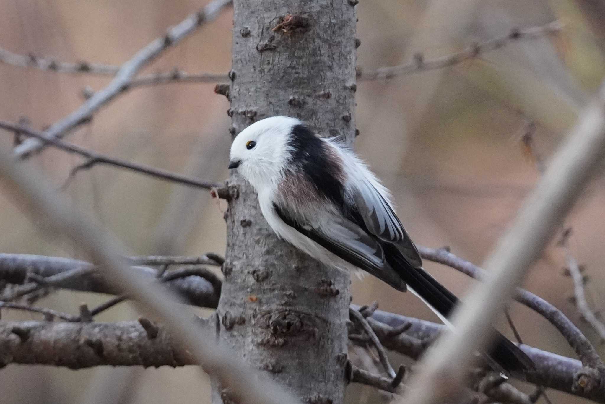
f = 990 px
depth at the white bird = 0.34 metres
